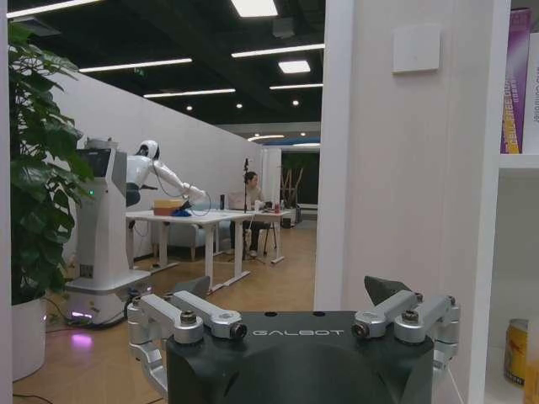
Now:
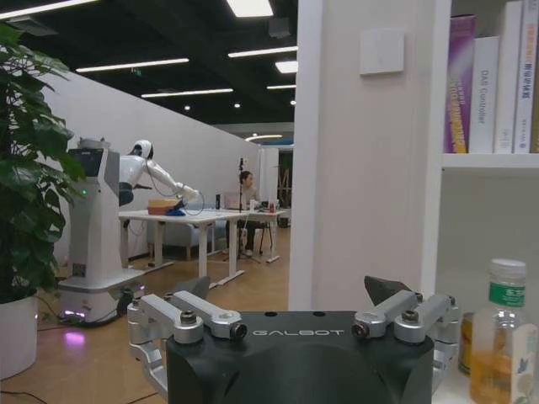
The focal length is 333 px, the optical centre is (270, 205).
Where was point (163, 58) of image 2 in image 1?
[166, 58]
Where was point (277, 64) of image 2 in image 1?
[280, 64]
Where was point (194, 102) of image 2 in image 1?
[196, 102]
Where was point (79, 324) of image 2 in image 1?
[87, 326]
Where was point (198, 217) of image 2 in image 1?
[204, 218]
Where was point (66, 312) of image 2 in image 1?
[74, 314]
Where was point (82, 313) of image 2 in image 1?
[89, 315]
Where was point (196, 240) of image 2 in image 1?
[202, 241]
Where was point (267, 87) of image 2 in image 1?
[270, 88]
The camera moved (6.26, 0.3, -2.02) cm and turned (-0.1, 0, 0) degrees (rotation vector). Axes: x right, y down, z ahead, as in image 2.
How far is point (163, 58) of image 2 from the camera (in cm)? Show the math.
Same point in image 1: (166, 58)
Lens distortion: small
Without the rotation = (166, 58) rotated by (0.1, 0, 0) degrees = (166, 57)
Shift in x = 166 - 163 = 3 px, too small to triangulate
Depth by eye: about 665.6 cm
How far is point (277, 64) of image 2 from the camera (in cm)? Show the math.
Same point in image 1: (280, 64)
Lens distortion: small
Without the rotation = (280, 64) rotated by (0.1, 0, 0) degrees = (280, 63)
Shift in x = 280 - 277 = 3 px, too small to triangulate
Depth by eye: about 677.7 cm
